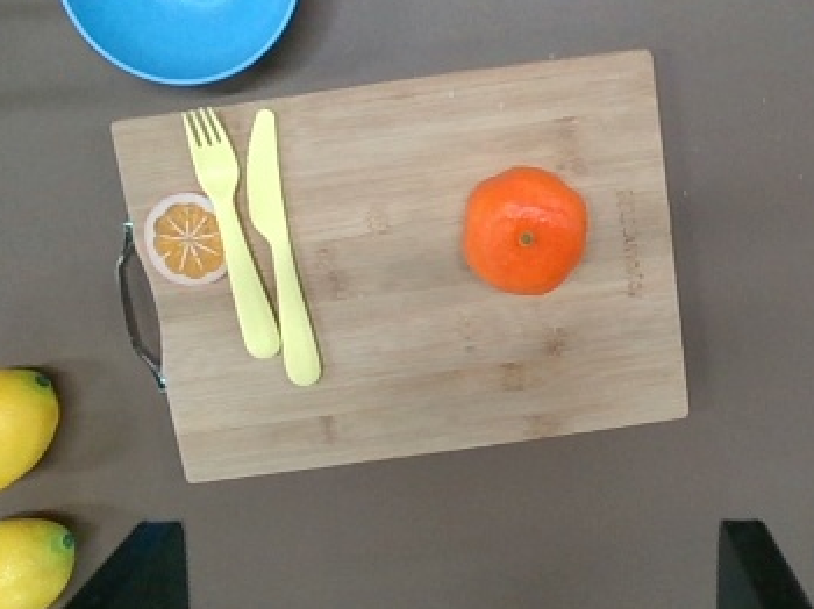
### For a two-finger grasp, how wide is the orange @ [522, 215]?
7.0 centimeters

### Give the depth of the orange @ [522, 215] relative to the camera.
50.0 centimeters

